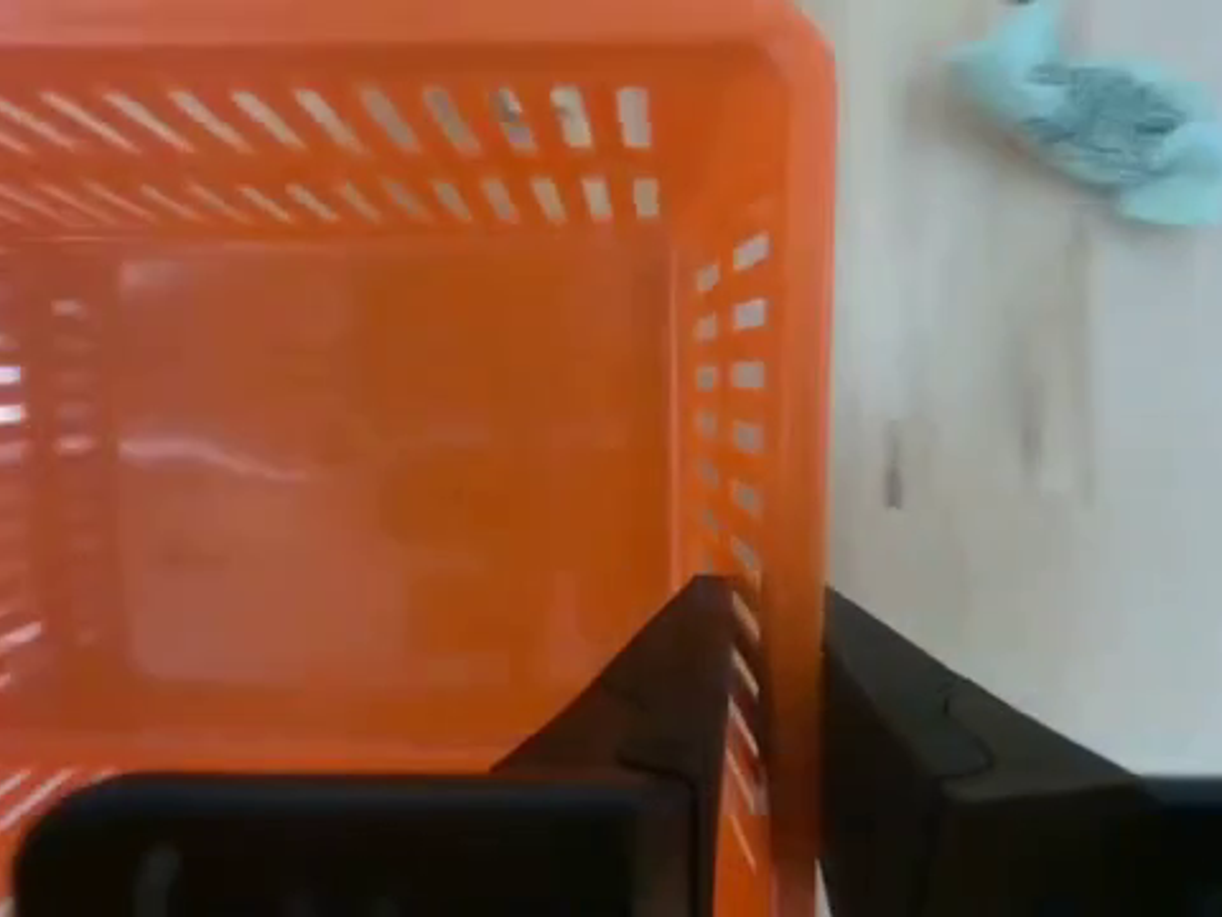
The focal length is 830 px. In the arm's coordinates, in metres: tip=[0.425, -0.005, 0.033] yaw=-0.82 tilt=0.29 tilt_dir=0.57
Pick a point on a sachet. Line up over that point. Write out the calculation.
Sachet: at (1106, 123)
Where the gripper would land: (719, 549)
Error right in the picture ~ 0.065 m
Error up in the picture ~ 0.074 m
Picture right, in the arm's axes = (cos(yaw), sin(yaw)) = (cos(-0.82), sin(-0.82)) = (0.682, -0.731)
Picture up, in the arm's axes = (-sin(yaw), cos(yaw)) = (0.731, 0.682)
Move = error right * picture right + error up * picture up = 0.065 * (0.682, -0.731) + 0.074 * (0.731, 0.682) = (0.098, 0.003) m
New position = tip + move = (0.425, -0.005) + (0.098, 0.003) = (0.523, -0.002) m
Length of the move = sqrt(0.098**2 + 0.003**2) = 0.098 m
Lined up before moving (within 0.02 m)? 0.098 >= 0.02, so no
